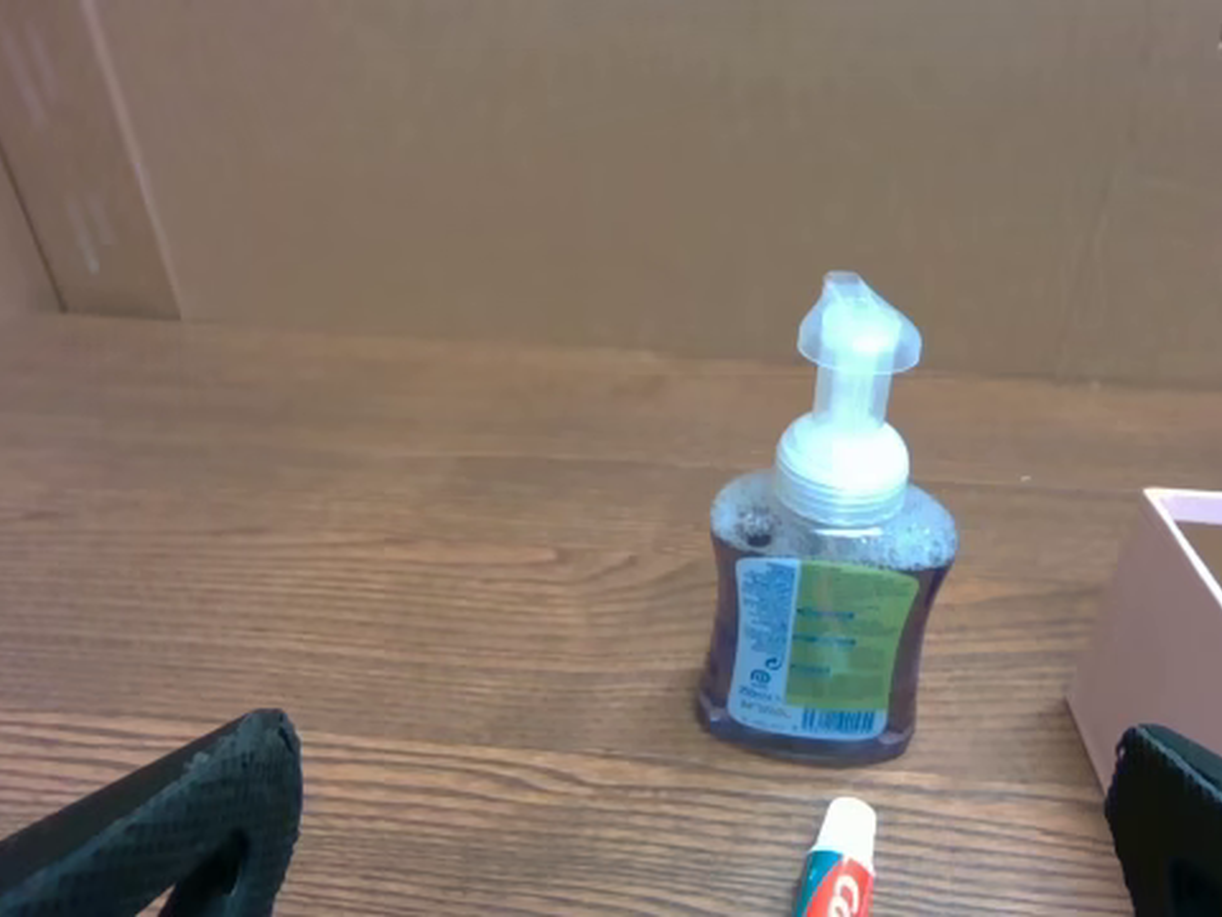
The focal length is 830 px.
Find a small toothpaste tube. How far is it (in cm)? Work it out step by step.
Location: (838, 874)
Opposite edges: (808, 856), (871, 859)
Apparent size = sqrt((871 - 808)**2 + (859 - 856)**2) = 63 px
Actual size ~ 2.0 cm
Distance from the camera = focal length * actual size / apparent size = 830 * 2.0 / 63 = 26.3 cm
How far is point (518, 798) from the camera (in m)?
0.29
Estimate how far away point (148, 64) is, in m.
0.53
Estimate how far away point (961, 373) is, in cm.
62.0
